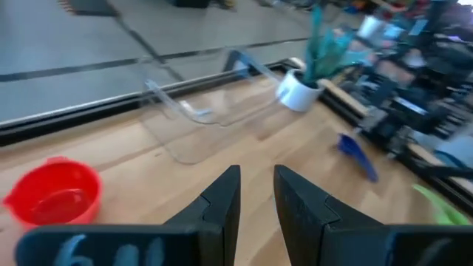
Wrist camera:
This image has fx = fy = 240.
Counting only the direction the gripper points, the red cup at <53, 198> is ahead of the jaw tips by 5.6 inches.
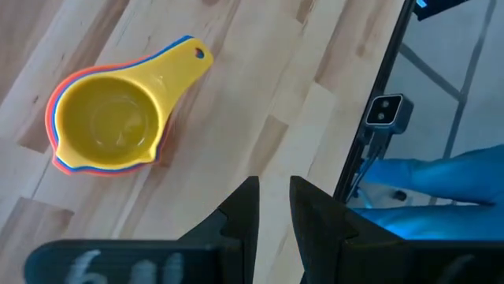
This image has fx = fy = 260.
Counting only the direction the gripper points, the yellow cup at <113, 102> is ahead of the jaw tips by 4.5 inches.
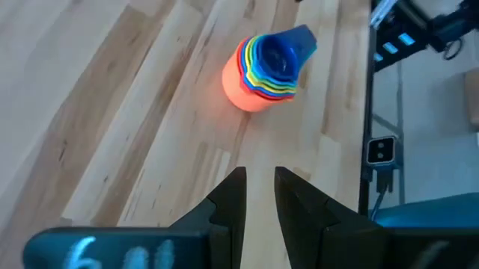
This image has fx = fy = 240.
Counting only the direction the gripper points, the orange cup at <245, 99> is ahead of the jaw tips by 7.0 inches.
